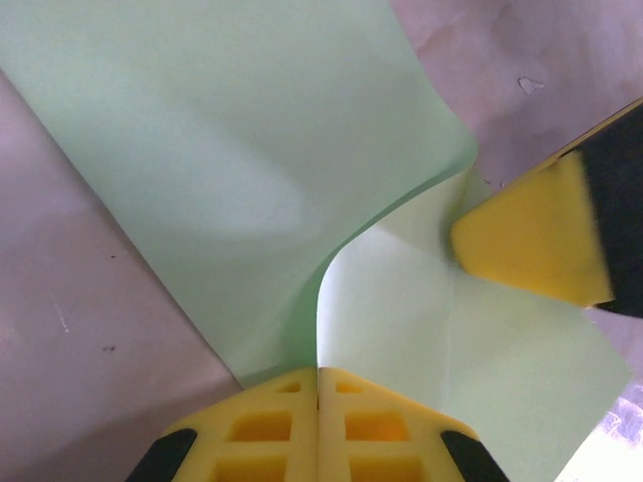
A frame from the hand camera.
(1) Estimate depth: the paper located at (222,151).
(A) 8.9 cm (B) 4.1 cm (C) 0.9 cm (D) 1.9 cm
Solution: A
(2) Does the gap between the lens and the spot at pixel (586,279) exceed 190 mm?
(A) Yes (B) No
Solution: B
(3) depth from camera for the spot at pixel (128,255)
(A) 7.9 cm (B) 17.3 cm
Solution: A
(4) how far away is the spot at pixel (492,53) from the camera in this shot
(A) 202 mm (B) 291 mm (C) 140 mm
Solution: C
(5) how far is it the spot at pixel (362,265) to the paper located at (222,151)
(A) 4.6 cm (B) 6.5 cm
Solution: A
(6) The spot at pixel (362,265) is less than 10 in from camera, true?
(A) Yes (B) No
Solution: A
